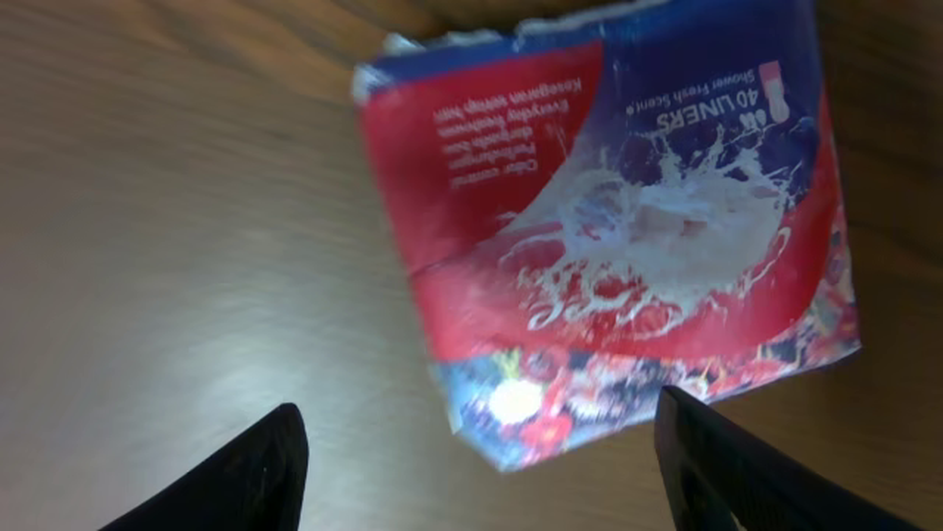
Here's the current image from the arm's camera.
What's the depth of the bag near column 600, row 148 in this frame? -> 133 millimeters
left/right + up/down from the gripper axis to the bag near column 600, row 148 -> 37 millimeters right, 45 millimeters up
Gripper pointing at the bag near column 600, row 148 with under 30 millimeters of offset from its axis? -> No
